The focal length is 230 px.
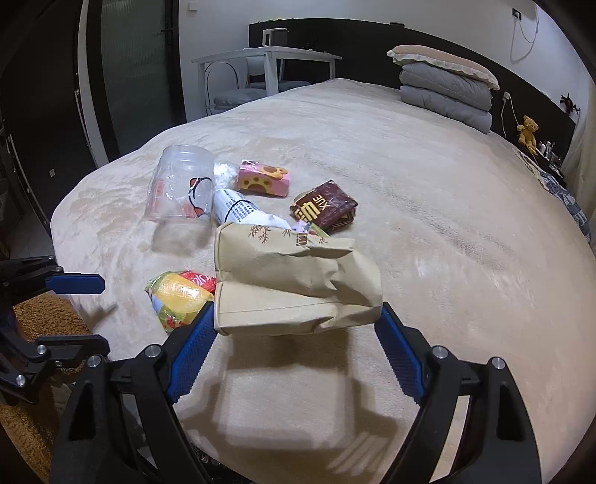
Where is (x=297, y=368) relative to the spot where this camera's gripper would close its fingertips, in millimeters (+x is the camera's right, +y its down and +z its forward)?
(1, 49, 17)

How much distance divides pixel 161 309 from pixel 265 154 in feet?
0.886

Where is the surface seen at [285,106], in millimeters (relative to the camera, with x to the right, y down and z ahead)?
(-27, -418, 586)

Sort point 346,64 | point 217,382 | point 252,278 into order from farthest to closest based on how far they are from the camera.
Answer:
point 346,64
point 217,382
point 252,278

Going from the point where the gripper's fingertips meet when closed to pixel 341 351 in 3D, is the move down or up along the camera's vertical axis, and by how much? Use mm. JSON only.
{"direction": "down", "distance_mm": 39}

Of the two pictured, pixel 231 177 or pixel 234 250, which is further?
pixel 231 177

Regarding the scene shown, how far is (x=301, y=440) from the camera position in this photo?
0.368 feet

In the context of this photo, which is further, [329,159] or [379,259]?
[329,159]

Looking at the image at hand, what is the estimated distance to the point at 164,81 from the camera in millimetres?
1092

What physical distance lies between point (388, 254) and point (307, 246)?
13.2 cm

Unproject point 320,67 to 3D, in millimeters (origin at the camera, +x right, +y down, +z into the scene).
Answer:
(210, -1481, 1453)

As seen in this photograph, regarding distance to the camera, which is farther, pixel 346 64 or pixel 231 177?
pixel 346 64

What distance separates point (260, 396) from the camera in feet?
0.437

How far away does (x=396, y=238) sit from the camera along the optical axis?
0.222m

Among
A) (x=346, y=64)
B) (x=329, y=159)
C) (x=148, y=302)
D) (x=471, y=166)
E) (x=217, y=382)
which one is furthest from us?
(x=346, y=64)

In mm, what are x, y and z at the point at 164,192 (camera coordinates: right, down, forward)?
(-117, -49, 176)

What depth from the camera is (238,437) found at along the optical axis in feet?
0.373

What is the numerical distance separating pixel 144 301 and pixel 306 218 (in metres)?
0.176

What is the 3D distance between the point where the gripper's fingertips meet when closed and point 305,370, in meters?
0.053

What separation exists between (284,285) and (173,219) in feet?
0.443

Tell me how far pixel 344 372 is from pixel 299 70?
84.58 inches

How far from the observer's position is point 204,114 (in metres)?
1.233

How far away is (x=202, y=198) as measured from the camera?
0.637ft

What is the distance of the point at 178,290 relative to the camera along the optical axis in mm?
145

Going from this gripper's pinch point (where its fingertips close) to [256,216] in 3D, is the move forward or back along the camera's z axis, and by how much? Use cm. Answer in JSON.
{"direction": "forward", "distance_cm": 6.3}

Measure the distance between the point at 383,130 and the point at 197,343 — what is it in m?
0.565

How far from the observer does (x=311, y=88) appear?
0.955 meters
